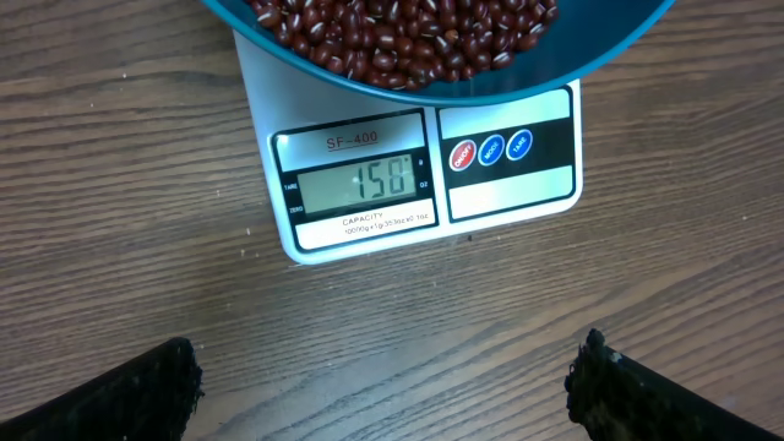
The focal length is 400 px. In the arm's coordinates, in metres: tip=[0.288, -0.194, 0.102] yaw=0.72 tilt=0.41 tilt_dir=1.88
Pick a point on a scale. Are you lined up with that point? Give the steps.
Scale: pixel (515, 184)
Going straight down, the gripper lands at: (355, 268)
Error right in the image ≈ 0.077 m
Error up in the image ≈ 0.044 m
Image right, in the arm's axes = (cos(yaw), sin(yaw)) = (cos(0.72), sin(0.72)) = (0.752, 0.659)
Image up, in the arm's axes = (-sin(yaw), cos(yaw)) = (-0.659, 0.752)
Move = error right × image right + error up × image up = 0.077 × (0.752, 0.659) + 0.044 × (-0.659, 0.752) = (0.029, 0.084) m
Target = tip + move = (0.288, -0.194) + (0.029, 0.084) = (0.317, -0.110) m
Length of the move = √(0.029² + 0.084²) = 0.089 m
Lined up (within 0.02 m)? 0.089 ≥ 0.02, so no
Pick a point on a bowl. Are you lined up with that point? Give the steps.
Bowl: pixel (588, 55)
Going straight down, the gripper lands at: (355, 268)
Error right in the image ≈ 0.059 m
Error up in the image ≈ 0.079 m
Image right, in the arm's axes = (cos(yaw), sin(yaw)) = (cos(0.72), sin(0.72)) = (0.752, 0.659)
Image up, in the arm's axes = (-sin(yaw), cos(yaw)) = (-0.659, 0.752)
Move = error right × image right + error up × image up = 0.059 × (0.752, 0.659) + 0.079 × (-0.659, 0.752) = (-0.008, 0.098) m
Target = tip + move = (0.288, -0.194) + (-0.008, 0.098) = (0.280, -0.096) m
Length of the move = √((-0.008)² + 0.098²) = 0.098 m
Lined up (within 0.02 m)? 0.098 ≥ 0.02, so no
